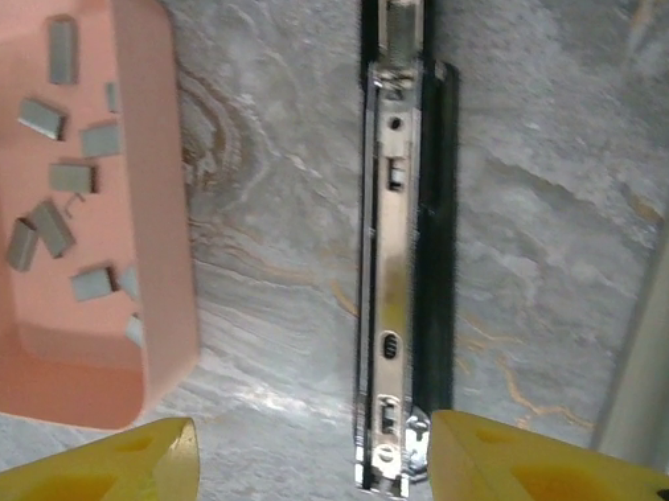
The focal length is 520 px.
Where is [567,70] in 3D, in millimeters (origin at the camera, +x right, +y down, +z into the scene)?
(74, -57, 165)

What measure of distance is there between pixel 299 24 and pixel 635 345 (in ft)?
0.53

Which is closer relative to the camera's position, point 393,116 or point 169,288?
point 393,116

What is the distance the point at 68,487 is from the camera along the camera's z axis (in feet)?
0.23

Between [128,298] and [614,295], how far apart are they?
19.8 centimetres

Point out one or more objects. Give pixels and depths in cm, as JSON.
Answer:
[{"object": "marble bench", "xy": [279, 191], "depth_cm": 20.5}]

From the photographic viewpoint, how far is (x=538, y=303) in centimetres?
17.9

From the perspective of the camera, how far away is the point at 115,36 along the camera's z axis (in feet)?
0.56

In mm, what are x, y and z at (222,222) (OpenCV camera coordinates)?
(-47, -12, 217)

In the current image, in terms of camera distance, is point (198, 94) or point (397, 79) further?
point (198, 94)

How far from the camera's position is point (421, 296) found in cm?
16.9

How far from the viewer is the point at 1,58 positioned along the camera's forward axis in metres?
0.24

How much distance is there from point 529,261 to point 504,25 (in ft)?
0.26

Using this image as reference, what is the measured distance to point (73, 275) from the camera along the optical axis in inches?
9.76

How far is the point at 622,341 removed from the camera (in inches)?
6.76

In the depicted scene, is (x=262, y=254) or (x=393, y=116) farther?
(x=262, y=254)

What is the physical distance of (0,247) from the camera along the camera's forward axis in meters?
0.26

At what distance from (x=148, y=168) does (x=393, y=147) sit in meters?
0.09
